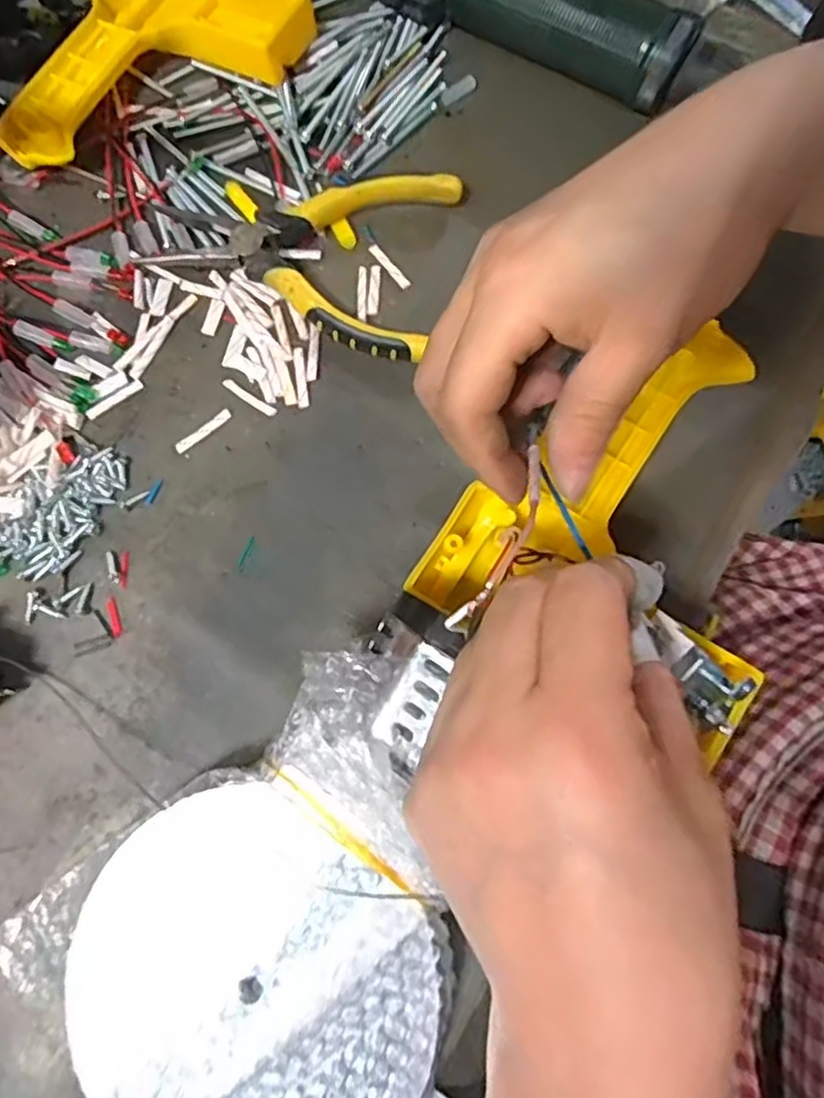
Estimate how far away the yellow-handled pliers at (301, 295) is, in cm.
30.9
